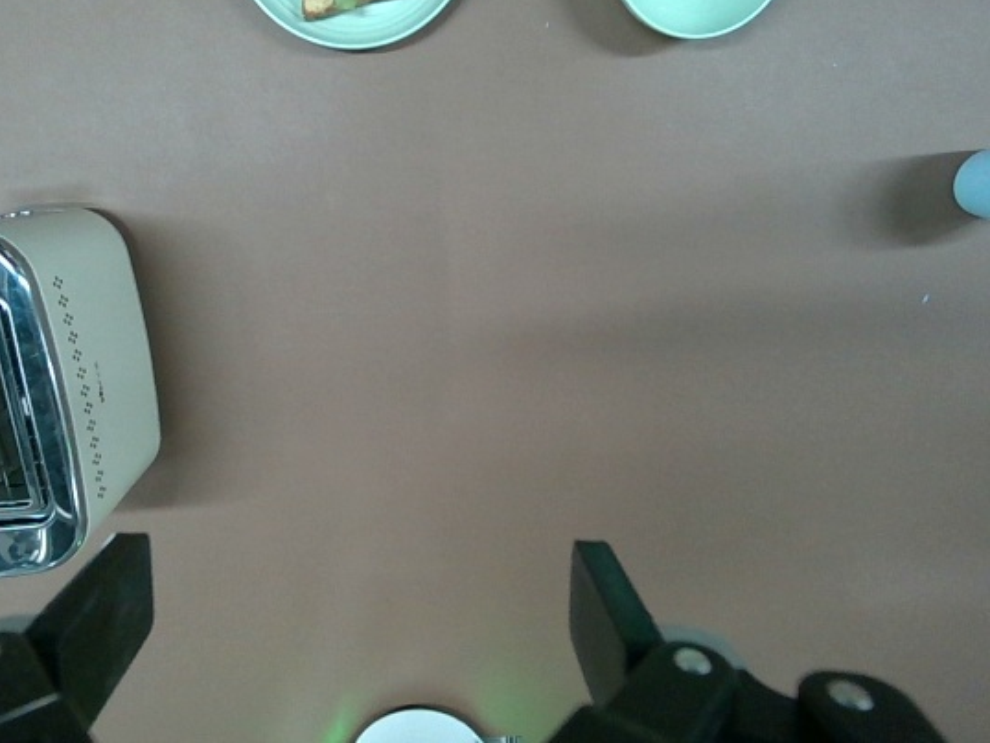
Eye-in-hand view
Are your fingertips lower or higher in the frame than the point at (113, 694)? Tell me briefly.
In the frame, the fingertips appear higher than the point at (113, 694).
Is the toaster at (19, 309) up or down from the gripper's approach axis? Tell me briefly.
You'd move up.
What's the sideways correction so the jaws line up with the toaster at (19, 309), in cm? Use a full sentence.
Centering the tool tip on the toaster at (19, 309) calls for a sideways translation of 24.2 cm left.
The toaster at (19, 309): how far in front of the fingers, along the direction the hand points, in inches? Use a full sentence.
The forward distance from the fingertips along the gripper's pointing direction to the toaster at (19, 309) is 11.8 in.
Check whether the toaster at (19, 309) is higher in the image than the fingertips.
Yes.
